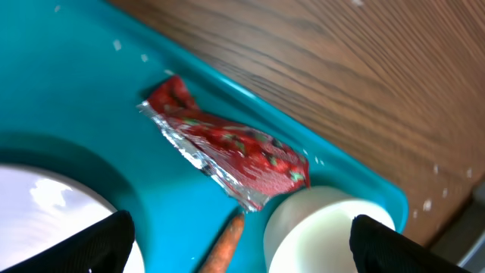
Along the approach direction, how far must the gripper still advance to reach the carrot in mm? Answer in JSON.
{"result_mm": 73}
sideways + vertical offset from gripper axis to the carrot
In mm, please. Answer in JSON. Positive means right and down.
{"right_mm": -19, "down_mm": 114}
